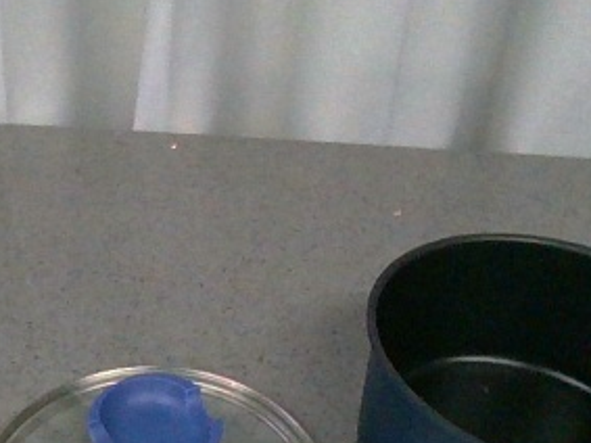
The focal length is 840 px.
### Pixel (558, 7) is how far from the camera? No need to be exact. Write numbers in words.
seventy centimetres

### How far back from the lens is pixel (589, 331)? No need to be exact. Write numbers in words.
forty-six centimetres

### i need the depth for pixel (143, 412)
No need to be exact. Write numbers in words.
thirty-seven centimetres

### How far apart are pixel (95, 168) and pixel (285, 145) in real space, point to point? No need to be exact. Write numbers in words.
seventeen centimetres

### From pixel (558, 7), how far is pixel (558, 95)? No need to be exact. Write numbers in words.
seven centimetres

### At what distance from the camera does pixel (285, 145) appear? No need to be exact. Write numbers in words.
seventy-four centimetres

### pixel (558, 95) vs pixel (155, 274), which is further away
pixel (558, 95)

